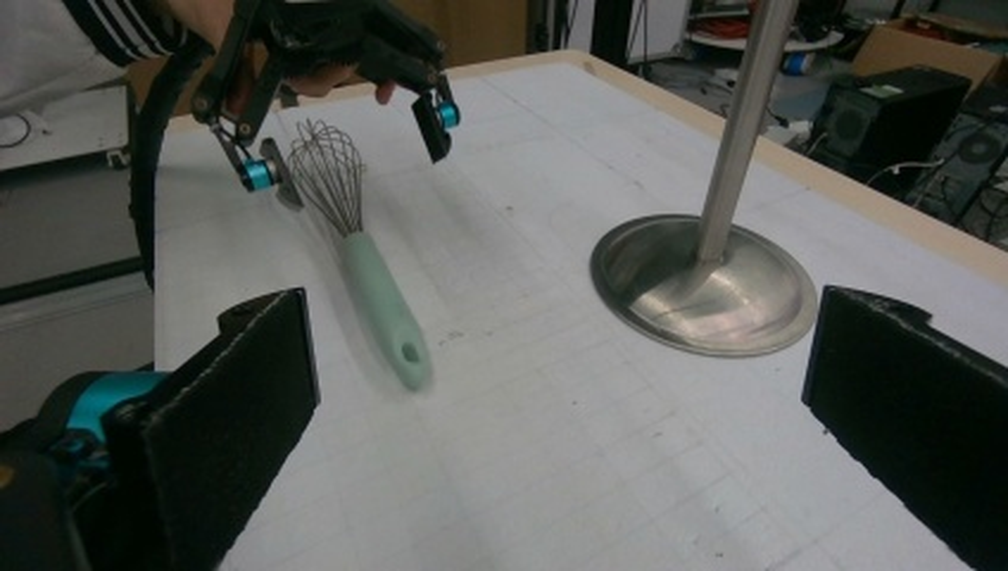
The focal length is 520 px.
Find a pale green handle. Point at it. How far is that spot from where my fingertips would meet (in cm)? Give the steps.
Where the fingertips would meet: at (544, 315), depth ≈ 11.2 cm
Pale green handle: at (376, 291), depth ≈ 30.6 cm
Ahead = object depth - fingertip depth = 30.6 - 11.2 = 19.4 cm
Right of the fingertips ≈ -8.4 cm
Down from the fingertips ≈ -0.3 cm
Straight-line distance = √(ahead² + right² + down²) = √(19.4² + (-8.4)² + (-0.3)²) = 21.1 cm
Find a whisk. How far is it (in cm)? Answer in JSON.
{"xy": [324, 160], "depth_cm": 48.4}
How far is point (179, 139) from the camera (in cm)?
52.3
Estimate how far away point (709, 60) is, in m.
2.818
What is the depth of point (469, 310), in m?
0.327
